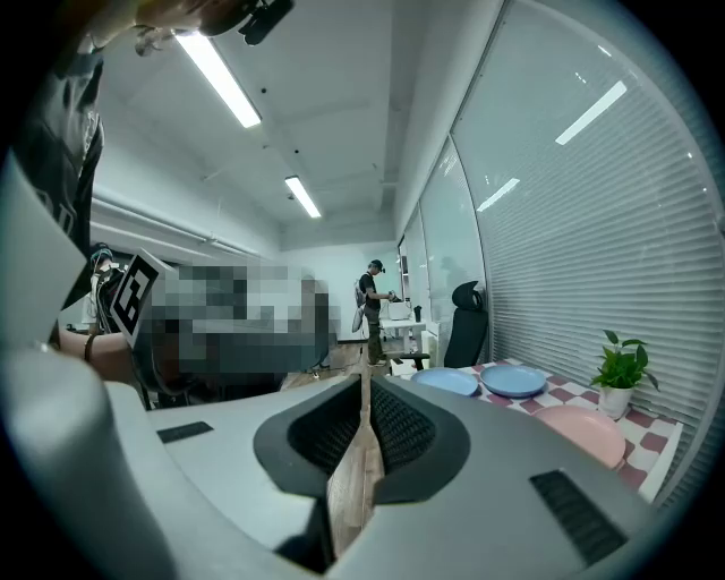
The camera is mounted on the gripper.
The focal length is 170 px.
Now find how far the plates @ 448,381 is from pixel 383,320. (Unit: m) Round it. 2.0 m
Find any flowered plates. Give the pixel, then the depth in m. I can't see the flowered plates here.
